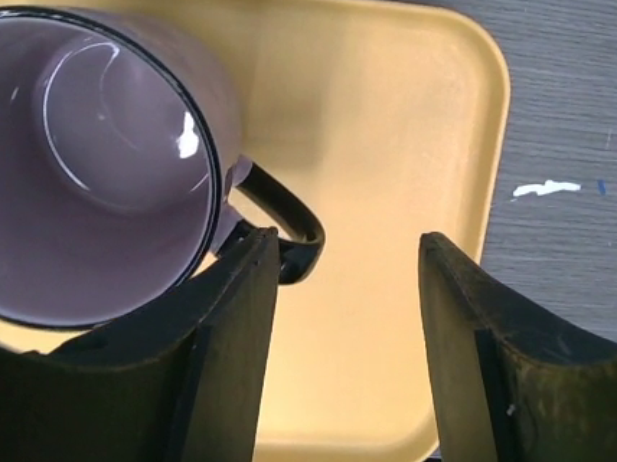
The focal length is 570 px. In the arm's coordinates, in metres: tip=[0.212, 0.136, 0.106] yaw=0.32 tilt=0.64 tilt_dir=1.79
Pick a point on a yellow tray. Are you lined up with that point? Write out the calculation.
Yellow tray: pixel (378, 100)
Going straight down, the gripper lands at: (333, 164)
Offset right in the image ≈ 0.019 m
Offset up in the image ≈ 0.028 m
Image right, in the arm's axes = (cos(yaw), sin(yaw)) = (cos(0.32), sin(0.32)) = (0.949, 0.315)
Image up, in the arm's axes = (-sin(yaw), cos(yaw)) = (-0.315, 0.949)
Move = offset right × image right + offset up × image up = 0.019 × (0.949, 0.315) + 0.028 × (-0.315, 0.949) = (0.009, 0.033) m
New position = tip + move = (0.212, 0.136) + (0.009, 0.033) = (0.221, 0.169) m
Distance to move = √(0.009² + 0.033²) = 0.034 m
Lined up (within 0.02 m)? 0.034 ≥ 0.02, so no
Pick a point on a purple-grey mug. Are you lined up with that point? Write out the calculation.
Purple-grey mug: pixel (72, 161)
Going straight down, the gripper lands at: (333, 164)
Offset right in the image ≈ -0.102 m
Offset up in the image ≈ 0.006 m
Image right, in the arm's axes = (cos(yaw), sin(yaw)) = (cos(0.32), sin(0.32)) = (0.949, 0.315)
Image up, in the arm's axes = (-sin(yaw), cos(yaw)) = (-0.315, 0.949)
Move = offset right × image right + offset up × image up = -0.102 × (0.949, 0.315) + 0.006 × (-0.315, 0.949) = (-0.099, -0.026) m
New position = tip + move = (0.212, 0.136) + (-0.099, -0.026) = (0.113, 0.110) m
Distance to move = √((-0.099)² + (-0.026)²) = 0.102 m
Lined up (within 0.02 m)? 0.102 ≥ 0.02, so no
